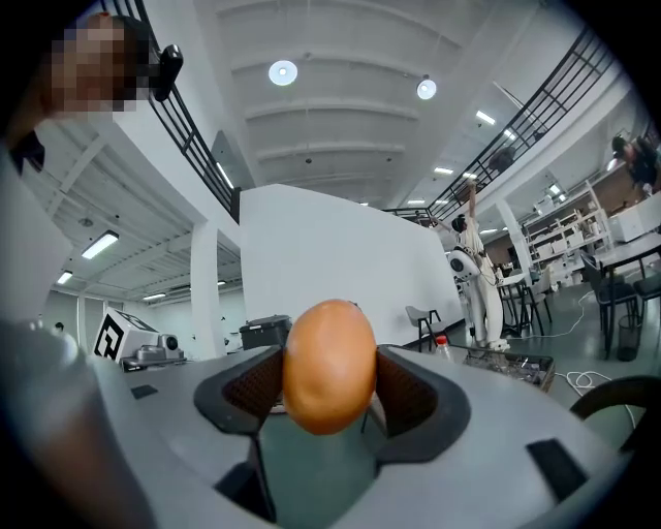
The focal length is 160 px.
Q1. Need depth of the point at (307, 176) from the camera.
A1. 5.28m

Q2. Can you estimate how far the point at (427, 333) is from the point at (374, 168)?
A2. 6.19m

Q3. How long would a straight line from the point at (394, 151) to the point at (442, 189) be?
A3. 3.86m

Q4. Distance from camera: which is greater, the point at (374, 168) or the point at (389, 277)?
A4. the point at (374, 168)

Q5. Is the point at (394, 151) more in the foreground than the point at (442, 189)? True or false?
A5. true

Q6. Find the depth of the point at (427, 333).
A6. 1.75m

